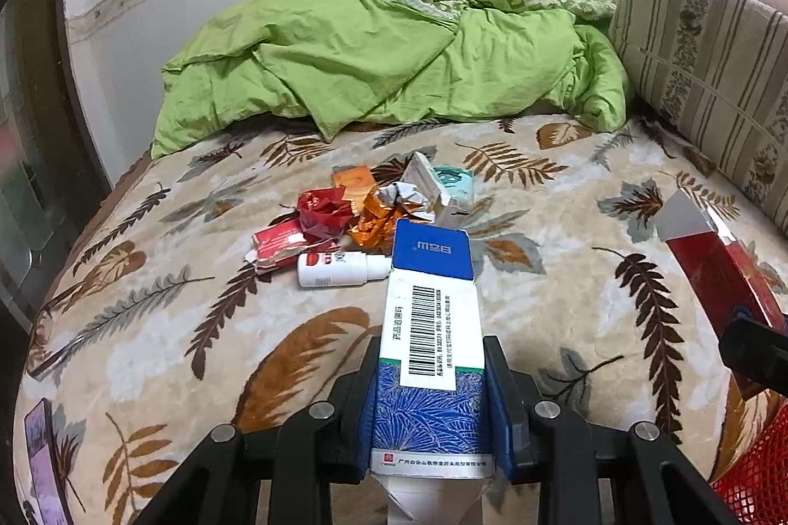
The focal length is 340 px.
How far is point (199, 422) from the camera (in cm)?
17.9
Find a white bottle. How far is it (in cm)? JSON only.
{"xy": [341, 268], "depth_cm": 27.8}
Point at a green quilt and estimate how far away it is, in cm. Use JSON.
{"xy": [393, 55], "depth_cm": 52.6}
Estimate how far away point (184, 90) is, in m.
0.497
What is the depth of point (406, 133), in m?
0.553
